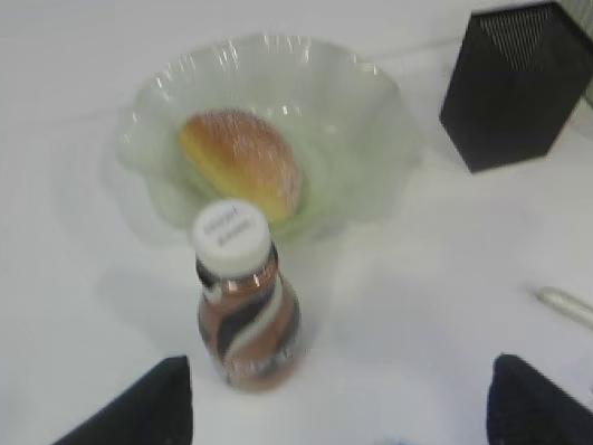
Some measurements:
The coffee at 246,295 sits 13.6 cm from the gripper's fingertips.
